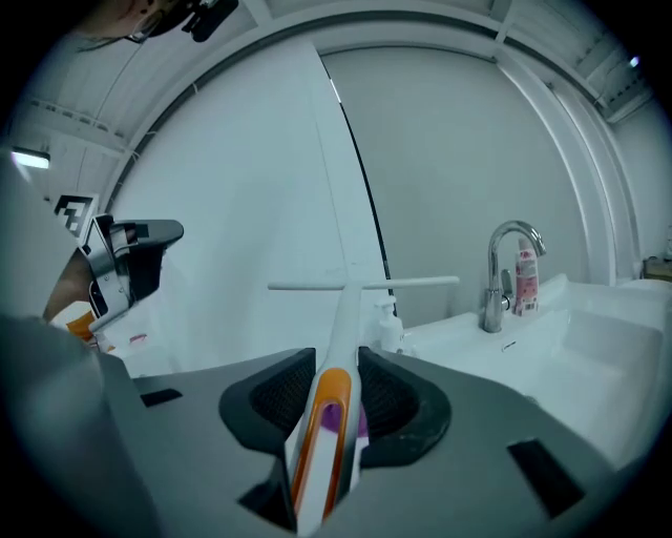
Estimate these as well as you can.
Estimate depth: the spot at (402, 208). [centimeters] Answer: ~50.9 cm.
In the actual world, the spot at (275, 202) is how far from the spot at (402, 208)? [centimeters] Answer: ~41.6 cm.
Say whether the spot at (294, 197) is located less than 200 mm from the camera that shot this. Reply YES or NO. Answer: NO.
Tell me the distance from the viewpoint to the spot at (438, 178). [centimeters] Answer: ~48.5 cm.
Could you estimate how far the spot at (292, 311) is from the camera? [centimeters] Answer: ~41.8 cm.
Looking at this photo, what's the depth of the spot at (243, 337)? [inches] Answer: ~17.6 in.
